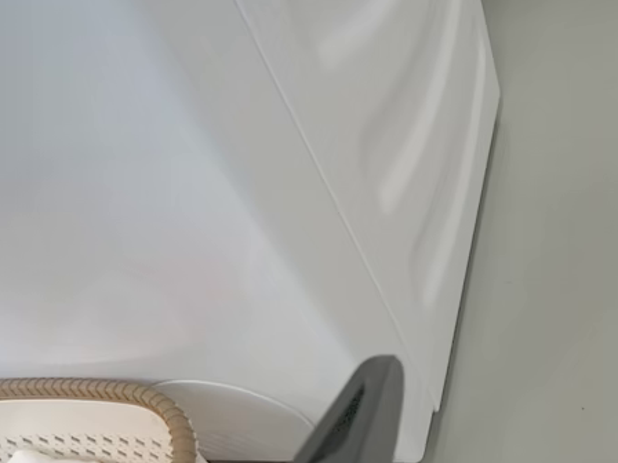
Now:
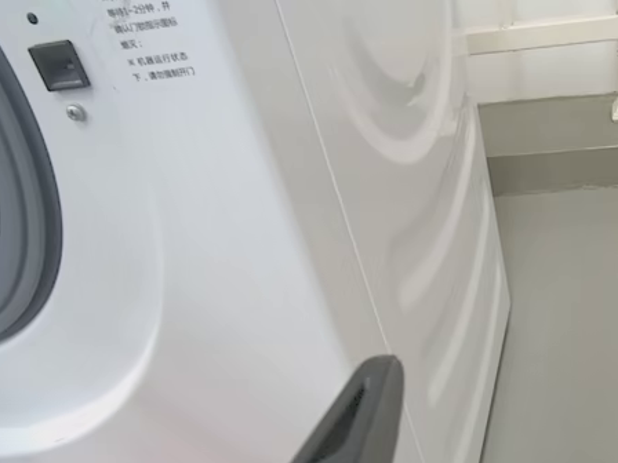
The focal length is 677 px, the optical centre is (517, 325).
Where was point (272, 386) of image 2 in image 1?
[123, 183]
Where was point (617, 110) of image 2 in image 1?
out of view
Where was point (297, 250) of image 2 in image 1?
out of view
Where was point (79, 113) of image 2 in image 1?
out of view
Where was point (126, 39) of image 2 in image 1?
out of view
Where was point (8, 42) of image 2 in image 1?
out of view
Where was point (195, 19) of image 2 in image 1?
out of view
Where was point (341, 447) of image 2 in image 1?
on the gripper
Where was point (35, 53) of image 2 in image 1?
out of view
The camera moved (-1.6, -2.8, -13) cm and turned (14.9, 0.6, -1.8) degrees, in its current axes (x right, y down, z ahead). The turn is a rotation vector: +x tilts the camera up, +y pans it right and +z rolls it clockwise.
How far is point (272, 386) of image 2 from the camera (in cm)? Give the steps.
Match in image 1: (123, 183)
Lens distortion: small
Corrected for the turn = (123, 183) rotated by (-14.9, -0.6, 1.8) degrees = (124, 349)
Parallax in x = 124 − 272 = -148 px
Pixels from centre = 124 − 517 = -393 px
Depth = (focal length × move right − pixels from centre × move ahead) / parallax = (677 × (-1.6) − (-393) × (-13)) / (-148) = (-1083.2 − 5109) / (-148) = -6192.2 / (-148) = 41.8 cm
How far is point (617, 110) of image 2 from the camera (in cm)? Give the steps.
Match in image 1: out of view, so can't triangulate
Estimated depth ≈ 126.6 cm
